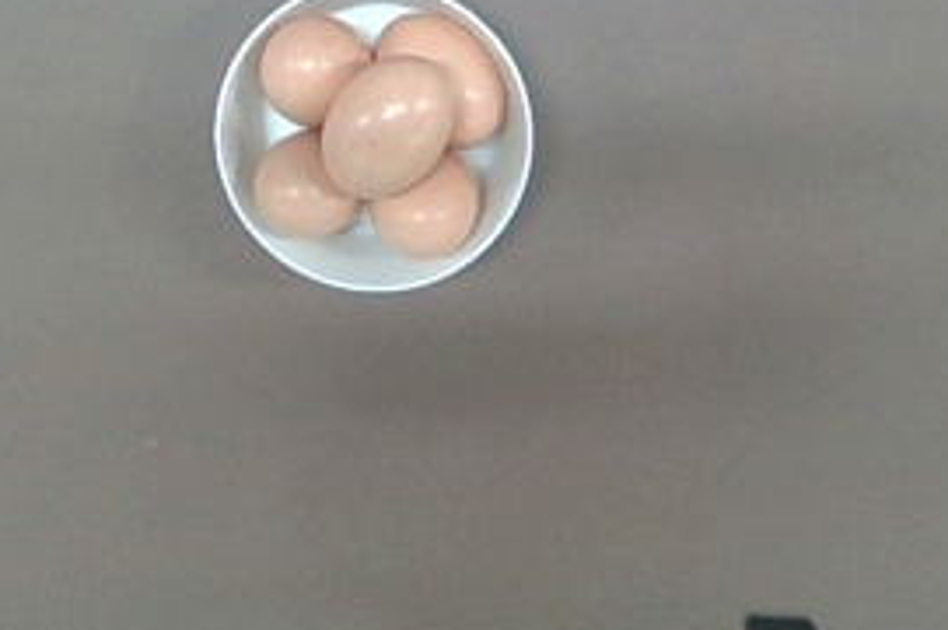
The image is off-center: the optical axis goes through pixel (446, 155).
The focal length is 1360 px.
Operator: The camera defines the axes x right, y down, z forward. What's the position of the egg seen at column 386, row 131 relative to it in metres?
Robot: (-0.021, -0.009, 0.485)
